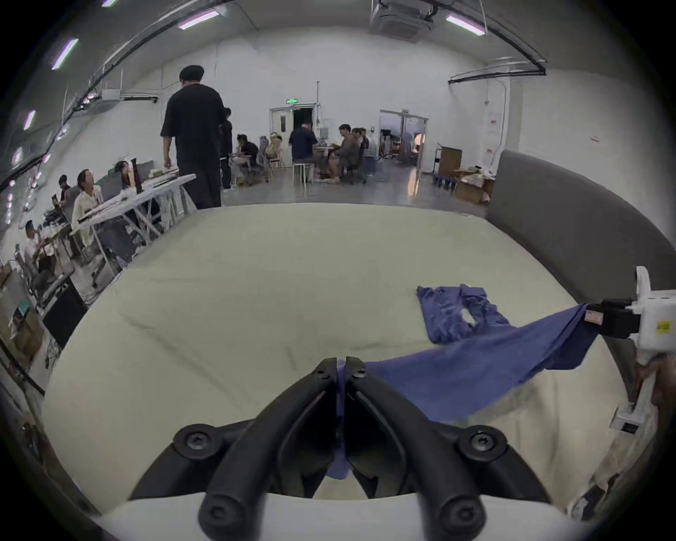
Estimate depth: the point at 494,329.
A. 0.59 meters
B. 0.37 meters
B. 0.37 meters
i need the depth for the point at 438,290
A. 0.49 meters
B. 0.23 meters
A. 0.49 meters
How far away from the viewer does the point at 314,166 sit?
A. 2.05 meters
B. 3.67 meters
B. 3.67 meters
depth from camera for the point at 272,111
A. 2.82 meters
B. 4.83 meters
B. 4.83 meters
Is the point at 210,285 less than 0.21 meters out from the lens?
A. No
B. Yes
A. No
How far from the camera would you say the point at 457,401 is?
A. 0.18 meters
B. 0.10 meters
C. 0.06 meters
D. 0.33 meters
A. 0.18 meters
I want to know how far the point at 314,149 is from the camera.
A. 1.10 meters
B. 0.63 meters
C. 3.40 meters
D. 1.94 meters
C. 3.40 meters
